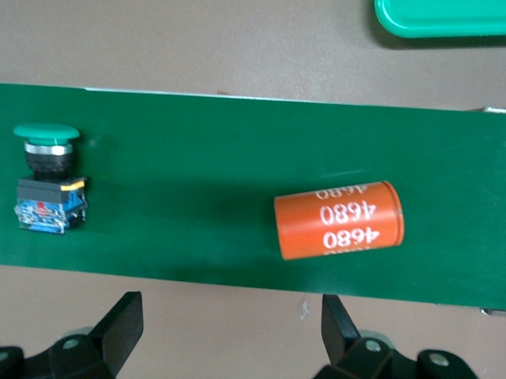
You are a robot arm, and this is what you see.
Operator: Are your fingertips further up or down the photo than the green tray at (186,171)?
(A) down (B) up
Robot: A
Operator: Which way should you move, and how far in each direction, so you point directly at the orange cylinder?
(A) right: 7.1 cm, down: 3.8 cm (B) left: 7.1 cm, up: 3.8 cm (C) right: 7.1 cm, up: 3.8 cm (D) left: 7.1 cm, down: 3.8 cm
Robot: C
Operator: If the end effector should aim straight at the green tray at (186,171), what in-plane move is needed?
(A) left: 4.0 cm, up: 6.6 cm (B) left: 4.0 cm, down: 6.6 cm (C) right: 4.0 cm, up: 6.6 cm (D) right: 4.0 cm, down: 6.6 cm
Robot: A
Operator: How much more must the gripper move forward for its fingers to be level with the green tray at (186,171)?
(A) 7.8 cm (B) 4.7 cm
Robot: A
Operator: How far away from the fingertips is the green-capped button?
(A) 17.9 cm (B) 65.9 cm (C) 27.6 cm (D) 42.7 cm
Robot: A
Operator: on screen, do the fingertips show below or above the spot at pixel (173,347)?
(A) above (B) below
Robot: A
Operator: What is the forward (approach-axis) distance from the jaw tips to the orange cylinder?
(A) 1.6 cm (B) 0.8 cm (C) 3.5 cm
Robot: C
